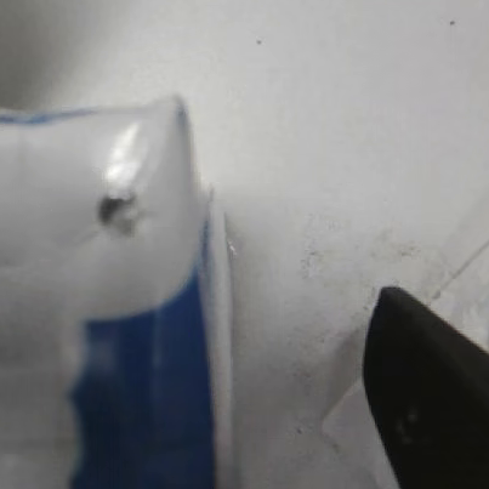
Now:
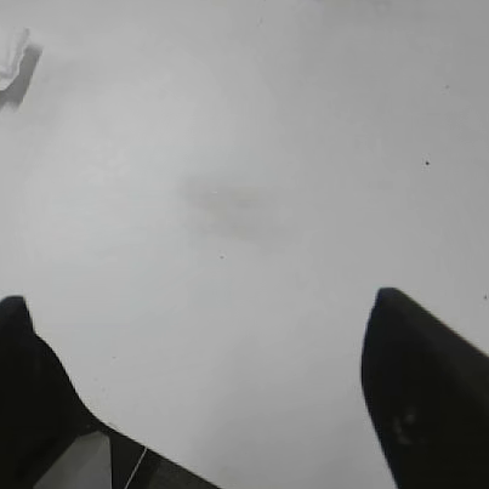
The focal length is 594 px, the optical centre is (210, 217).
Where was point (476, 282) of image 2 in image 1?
out of view
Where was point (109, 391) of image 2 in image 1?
out of view
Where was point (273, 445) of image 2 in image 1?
out of view
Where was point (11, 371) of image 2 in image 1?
on the gripper
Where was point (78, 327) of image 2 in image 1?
out of view
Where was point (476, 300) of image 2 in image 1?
out of view
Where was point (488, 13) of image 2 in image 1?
out of view
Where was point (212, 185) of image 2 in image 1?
out of view
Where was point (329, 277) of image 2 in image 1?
out of view
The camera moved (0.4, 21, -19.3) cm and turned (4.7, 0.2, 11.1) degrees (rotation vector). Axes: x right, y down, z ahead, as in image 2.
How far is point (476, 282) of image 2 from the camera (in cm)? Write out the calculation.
Match in image 1: out of view, so can't triangulate
Depth ~ 32.8 cm
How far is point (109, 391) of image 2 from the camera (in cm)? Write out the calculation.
Match in image 1: out of view, so can't triangulate
Depth ~ 32.2 cm
